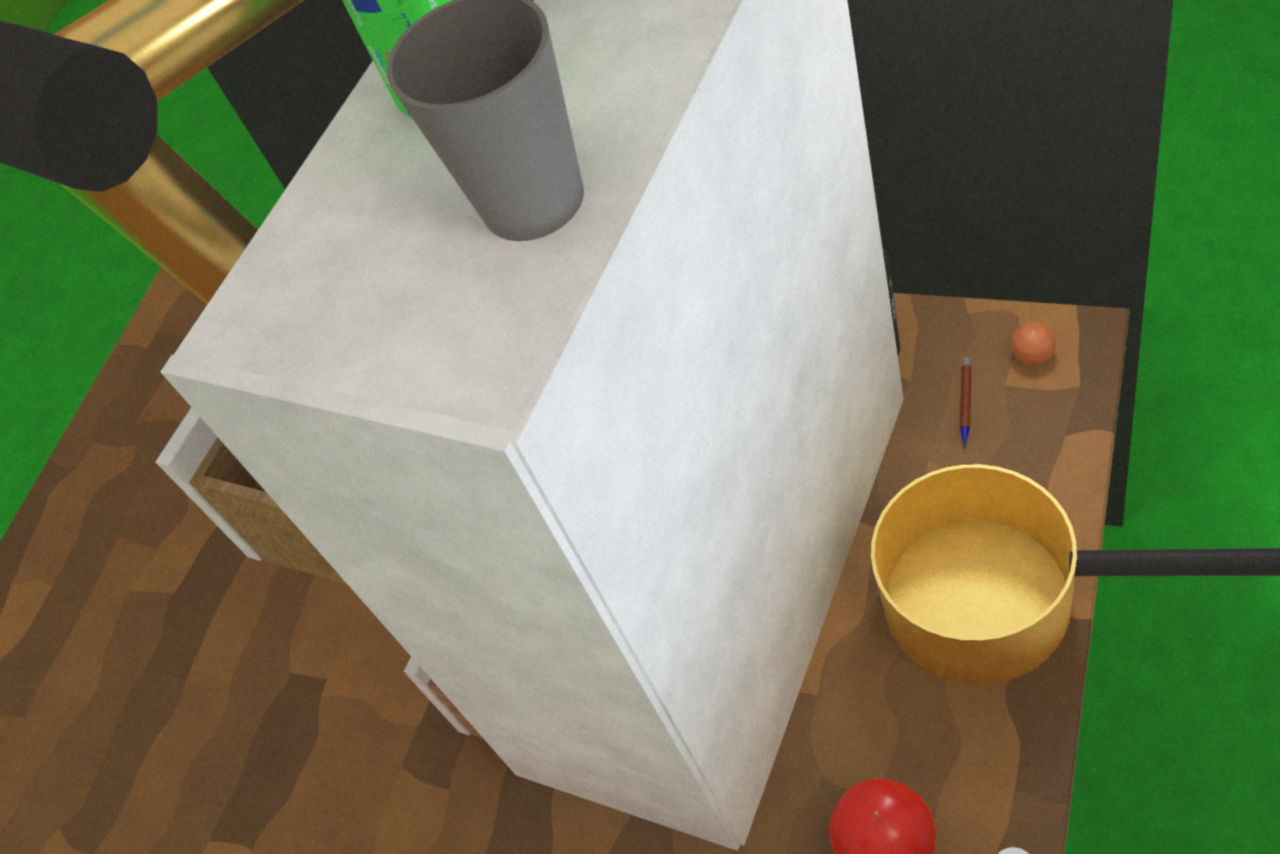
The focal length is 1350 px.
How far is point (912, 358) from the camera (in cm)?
139.0
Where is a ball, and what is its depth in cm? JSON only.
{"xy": [1033, 343], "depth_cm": 131.8}
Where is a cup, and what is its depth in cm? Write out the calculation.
Position in the image: (499, 128)
Edge pixels: (424, 135), (565, 104)
Apparent span = sqrt((565 - 424)**2 + (135 - 104)**2) = 144 px
Actual span ~ 7.2 cm
Distance from the camera = focal length * actual span / apparent span = 1350 * 7.2 / 144 = 67.5 cm
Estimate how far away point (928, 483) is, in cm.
120.5
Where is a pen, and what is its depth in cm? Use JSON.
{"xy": [965, 398], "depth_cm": 133.5}
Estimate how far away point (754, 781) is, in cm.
113.9
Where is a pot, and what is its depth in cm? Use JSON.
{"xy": [1002, 571], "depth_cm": 122.9}
